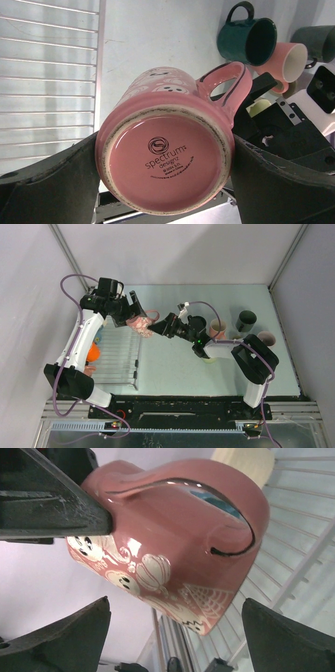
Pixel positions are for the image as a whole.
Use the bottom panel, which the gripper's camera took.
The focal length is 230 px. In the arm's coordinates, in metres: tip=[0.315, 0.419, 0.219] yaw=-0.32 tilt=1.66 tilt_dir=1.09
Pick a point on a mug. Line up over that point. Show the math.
Mug: at (173, 549)
Where the gripper would land: (175, 602)
Error right in the picture ≈ 0.032 m
Error up in the picture ≈ 0.006 m
Picture right, in the arm's axes = (cos(yaw), sin(yaw)) = (cos(-0.32), sin(-0.32)) = (0.949, -0.315)
Picture up, in the arm's axes = (-sin(yaw), cos(yaw)) = (0.315, 0.949)
Move = error right × picture right + error up × picture up = 0.032 × (0.949, -0.315) + 0.006 × (0.315, 0.949) = (0.032, -0.004) m
Target = tip + move = (0.315, 0.419) + (0.032, -0.004) = (0.347, 0.415) m
Distance to move = √(0.032² + (-0.004)²) = 0.032 m
Lined up already (within 0.02 m)? 0.032 ≥ 0.02, so no
